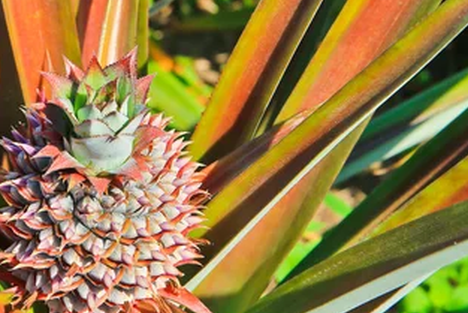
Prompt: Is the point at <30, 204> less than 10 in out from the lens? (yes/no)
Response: no

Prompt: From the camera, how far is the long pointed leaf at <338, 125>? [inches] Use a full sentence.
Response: The z-distance from the camera to the long pointed leaf at <338, 125> is 23.6 in.

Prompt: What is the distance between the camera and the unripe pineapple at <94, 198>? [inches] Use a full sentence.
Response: The camera is separated from the unripe pineapple at <94, 198> by 23.4 in.

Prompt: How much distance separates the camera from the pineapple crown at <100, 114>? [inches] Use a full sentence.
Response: Seen from the camera, the pineapple crown at <100, 114> lies at a depth of 22.6 in.

